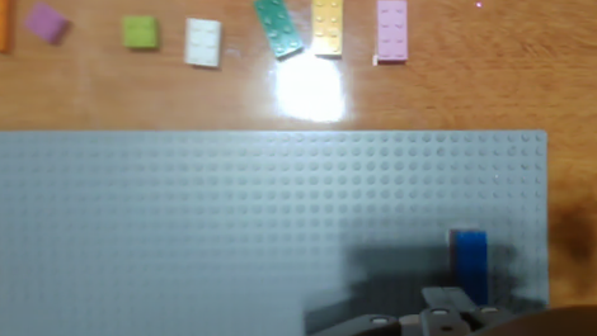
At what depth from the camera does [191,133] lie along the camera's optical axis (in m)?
0.324

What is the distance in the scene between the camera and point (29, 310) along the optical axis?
33.1 cm

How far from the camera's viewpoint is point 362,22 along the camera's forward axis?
31.9 centimetres

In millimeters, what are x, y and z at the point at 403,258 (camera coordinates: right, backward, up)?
(59, -320, -51)

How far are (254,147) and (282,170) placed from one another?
2.0 cm

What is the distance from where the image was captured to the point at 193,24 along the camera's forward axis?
31.3 cm

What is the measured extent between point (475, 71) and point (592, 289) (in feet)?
0.465

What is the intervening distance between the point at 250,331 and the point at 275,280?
3.2 cm

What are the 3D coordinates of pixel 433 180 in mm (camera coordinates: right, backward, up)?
(76, -318, -7)

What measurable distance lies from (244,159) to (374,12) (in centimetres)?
10.9

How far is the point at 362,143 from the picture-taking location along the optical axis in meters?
0.319

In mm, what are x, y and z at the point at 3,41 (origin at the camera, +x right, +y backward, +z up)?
(-155, -319, 67)

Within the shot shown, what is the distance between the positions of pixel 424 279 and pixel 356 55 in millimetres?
132

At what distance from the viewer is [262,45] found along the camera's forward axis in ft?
1.057

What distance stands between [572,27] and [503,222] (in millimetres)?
117

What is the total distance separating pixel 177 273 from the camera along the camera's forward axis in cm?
32.6

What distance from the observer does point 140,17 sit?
324 millimetres

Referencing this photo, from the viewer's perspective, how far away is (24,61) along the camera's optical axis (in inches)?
12.91
